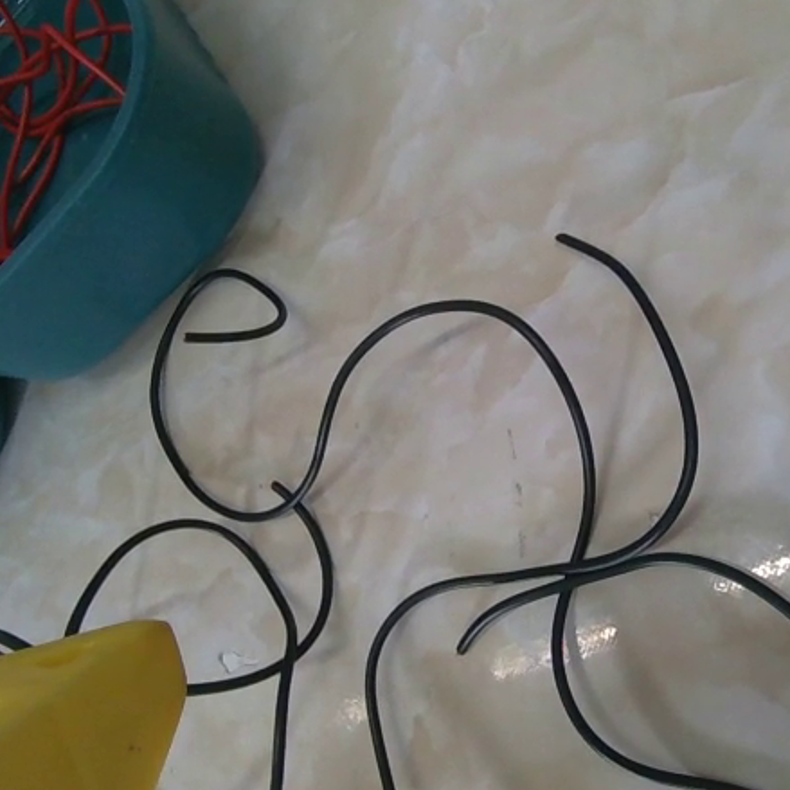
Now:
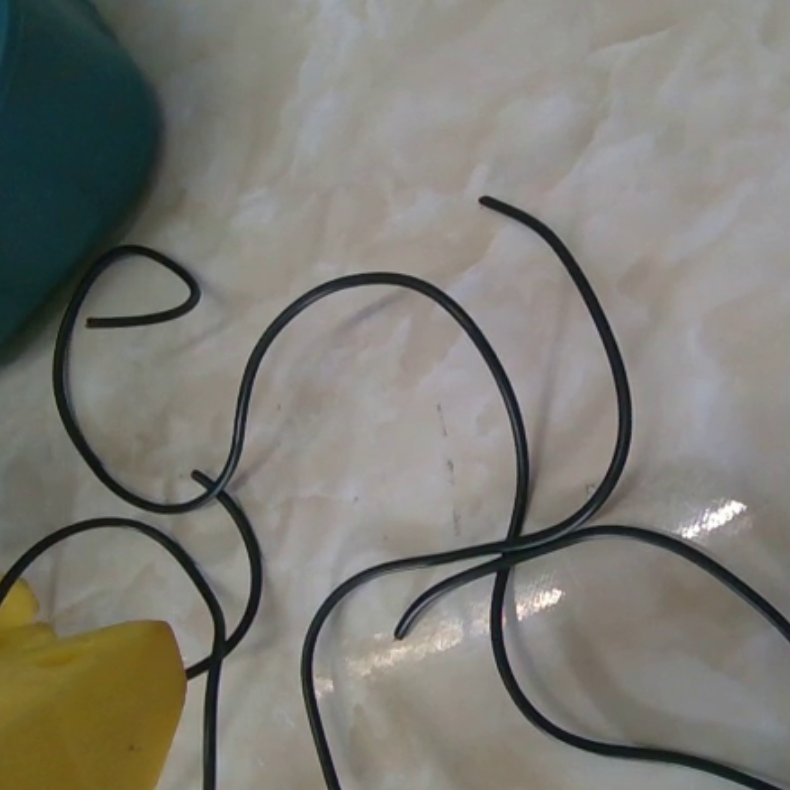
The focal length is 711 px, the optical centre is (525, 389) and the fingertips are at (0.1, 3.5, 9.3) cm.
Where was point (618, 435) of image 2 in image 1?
[683, 465]
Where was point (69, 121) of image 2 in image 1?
[185, 156]
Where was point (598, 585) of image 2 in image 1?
[659, 611]
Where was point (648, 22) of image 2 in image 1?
[724, 73]
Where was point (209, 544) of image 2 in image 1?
[285, 552]
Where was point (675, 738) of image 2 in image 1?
[733, 770]
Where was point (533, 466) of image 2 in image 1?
[599, 492]
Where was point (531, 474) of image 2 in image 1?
[597, 499]
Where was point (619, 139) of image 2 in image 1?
[693, 182]
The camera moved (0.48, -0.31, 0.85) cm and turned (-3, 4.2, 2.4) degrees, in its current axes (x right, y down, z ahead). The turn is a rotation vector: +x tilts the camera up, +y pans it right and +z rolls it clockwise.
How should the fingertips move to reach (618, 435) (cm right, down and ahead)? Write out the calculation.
Same point in image 1: (683, 465)
Lens distortion: small
With the camera's turn undone = (683, 465) rotated by (3, -4.2, -2.4) degrees = (631, 421)
Parallax in y = 421 − 435 = -14 px
Pixels from centre = 421 − 389 = 32 px
Depth = (focal length × move down − pixels from centre × move ahead) ÷ parallax = (711 × (-0.31) − 32 × 0.85) ÷ (-14) = (-220.41 − 27.2) ÷ (-14) = -247.61 ÷ (-14) = 17.7 cm
Right of the camera = (x − centre x) × depth ÷ focal length = (618 − 525) × 17.7 ÷ 711 = 2.3 cm
Down from the camera = (y − centre y) × depth ÷ focal length = (435 − 389) × 17.7 ÷ 711 = 1.1 cm
From the fingertips = (right, down, depth) − fingertips = (2.3, 1.1, 17.7) − (0.1, 3.5, 9.3) = (2.2, -2.4, 8.4) cm
Between the fingers? no
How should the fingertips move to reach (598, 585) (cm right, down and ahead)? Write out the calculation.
Same point in image 1: (659, 611)
Lens distortion: small
With the camera's turn undone = (659, 611) rotated by (3, -4.2, -2.4) degrees = (612, 564)
Parallax in y = 564 − 585 = -21 px
Pixels from centre = 564 − 389 = 175 px
Depth = (focal length × move down − pixels from centre × move ahead) ÷ parallax = (711 × (-0.31) − 175 × 0.85) ÷ (-21) = (-220.41 − 148.75) ÷ (-21) = -369.16 ÷ (-21) = 17.6 cm
Right of the camera = (x − centre x) × depth ÷ focal length = (598 − 525) × 17.6 ÷ 711 = 1.8 cm
Down from the camera = (y − centre y) × depth ÷ focal length = (585 − 389) × 17.6 ÷ 711 = 4.9 cm
From the fingertips = (right, down, depth) − fingertips = (1.8, 4.9, 17.6) − (0.1, 3.5, 9.3) = (1.7, 1.4, 8.3) cm
Between the fingers? no
